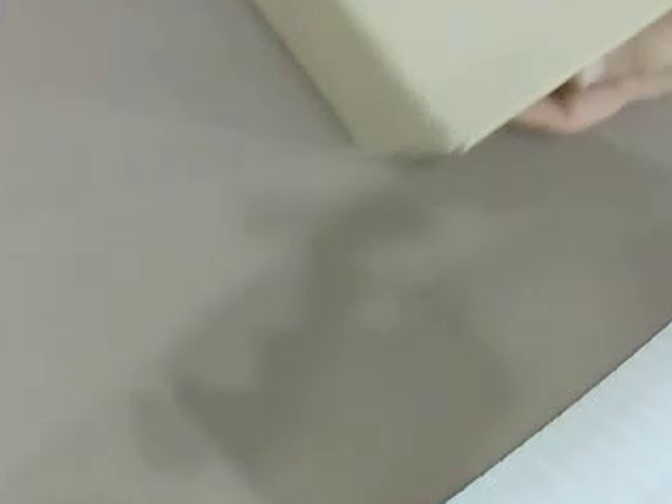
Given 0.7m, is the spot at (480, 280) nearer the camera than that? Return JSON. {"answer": true}
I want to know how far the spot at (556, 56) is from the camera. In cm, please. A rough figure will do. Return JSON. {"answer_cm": 24}
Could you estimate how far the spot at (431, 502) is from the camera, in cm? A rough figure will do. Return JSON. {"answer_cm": 38}
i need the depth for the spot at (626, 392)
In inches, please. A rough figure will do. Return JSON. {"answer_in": 14}
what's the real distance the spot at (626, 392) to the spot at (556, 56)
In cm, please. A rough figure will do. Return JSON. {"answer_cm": 19}
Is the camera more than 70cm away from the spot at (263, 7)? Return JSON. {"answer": false}
